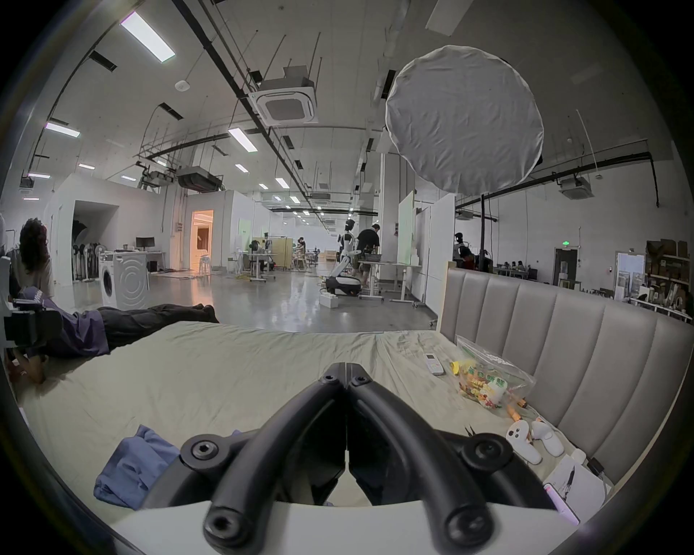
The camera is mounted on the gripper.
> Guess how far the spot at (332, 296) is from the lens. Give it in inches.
About 129.4 inches.
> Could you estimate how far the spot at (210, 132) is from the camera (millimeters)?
It's 3950 millimeters away.
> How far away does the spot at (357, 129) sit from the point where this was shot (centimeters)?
That's 530.6 centimeters.
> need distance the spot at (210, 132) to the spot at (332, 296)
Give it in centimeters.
Roughly 573.1 centimeters in a straight line.
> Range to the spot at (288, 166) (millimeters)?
6666 millimeters from the camera.
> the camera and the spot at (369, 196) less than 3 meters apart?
No.
